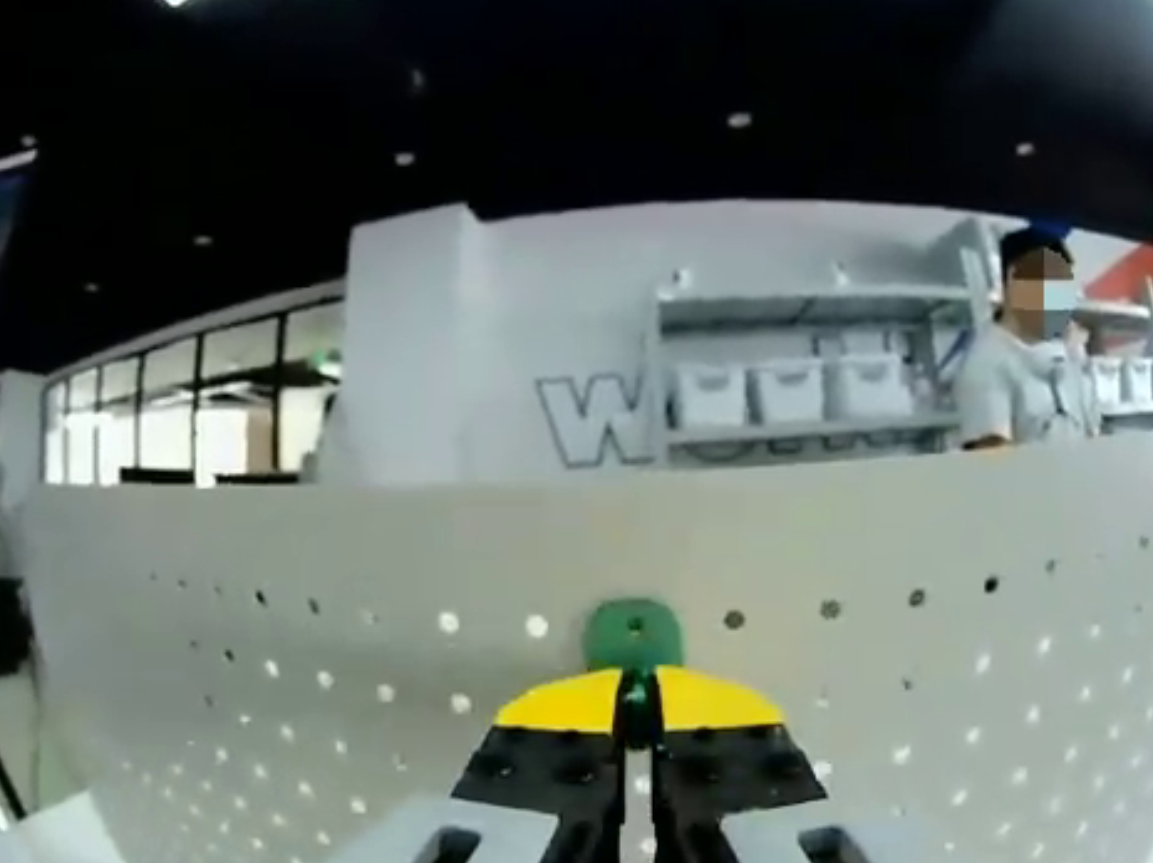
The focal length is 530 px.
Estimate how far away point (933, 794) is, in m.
0.117
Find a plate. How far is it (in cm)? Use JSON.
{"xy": [948, 683], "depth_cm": 12.1}
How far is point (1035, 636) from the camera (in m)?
0.119
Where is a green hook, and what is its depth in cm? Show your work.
Position in the image: (633, 636)
Edges: (583, 633), (683, 633)
Apparent size = 683 - 583 = 100 px
Physical size: about 2.5 cm
Depth = focal length * physical size / apparent size = 530 * 2.5 / 100 = 13.2 cm
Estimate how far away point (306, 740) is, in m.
0.133
